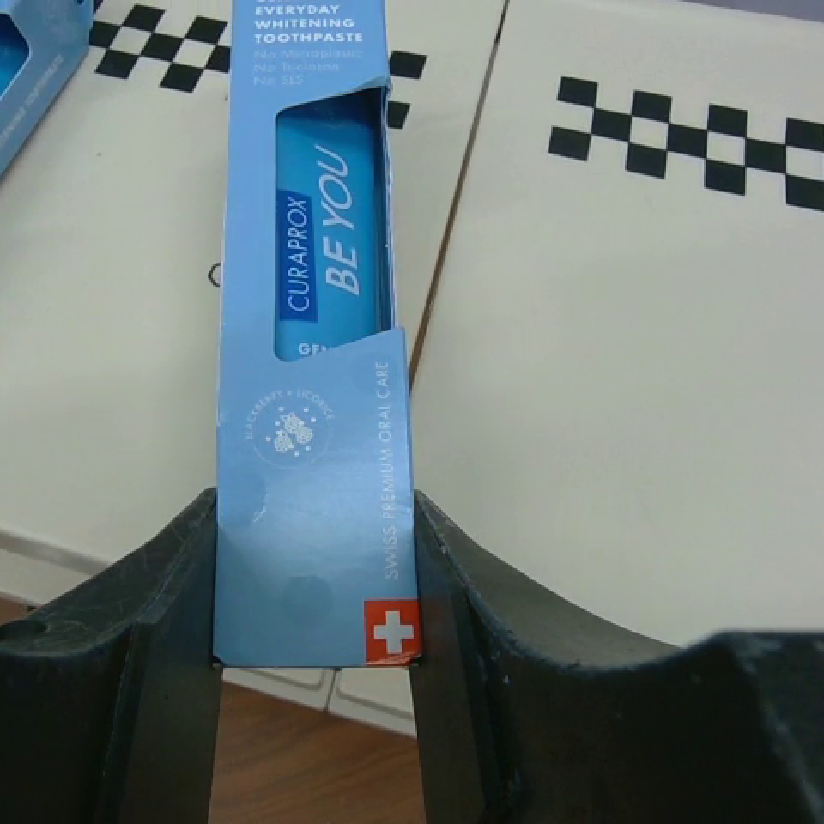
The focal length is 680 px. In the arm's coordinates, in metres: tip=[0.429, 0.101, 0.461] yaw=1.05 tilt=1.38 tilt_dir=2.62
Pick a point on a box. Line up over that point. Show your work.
Box: pixel (315, 467)
Going straight down, the gripper lands at: (316, 503)
Offset right in the image ≈ 0.000 m
Offset up in the image ≈ -0.004 m
Image right, in the arm's axes = (cos(yaw), sin(yaw)) = (cos(1.05), sin(1.05)) = (0.498, 0.867)
Image up, in the arm's axes = (-sin(yaw), cos(yaw)) = (-0.867, 0.498)
Move = offset right × image right + offset up × image up = 0.000 × (0.498, 0.867) + (-0.004) × (-0.867, 0.498) = (0.003, -0.002) m
New position = tip + move = (0.429, 0.101) + (0.003, -0.002) = (0.432, 0.099) m
Length of the move = √(0.003² + (-0.002)²) = 0.004 m
Lined up before moving (within 0.02 m)? 0.004 < 0.02, so yes
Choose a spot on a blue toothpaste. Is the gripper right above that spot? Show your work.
Blue toothpaste: pixel (330, 241)
Going straight down, the gripper lands at: (316, 503)
Offset right in the image ≈ 0.004 m
Offset up in the image ≈ 0.048 m
Image right, in the arm's axes = (cos(yaw), sin(yaw)) = (cos(1.05), sin(1.05)) = (0.498, 0.867)
Image up, in the arm's axes = (-sin(yaw), cos(yaw)) = (-0.867, 0.498)
Move = offset right × image right + offset up × image up = 0.004 × (0.498, 0.867) + 0.048 × (-0.867, 0.498) = (-0.040, 0.027) m
New position = tip + move = (0.429, 0.101) + (-0.040, 0.027) = (0.389, 0.128) m
Length of the move = √((-0.040)² + 0.027²) = 0.048 m
Lined up (within 0.02 m)? 0.048 ≥ 0.02, so no
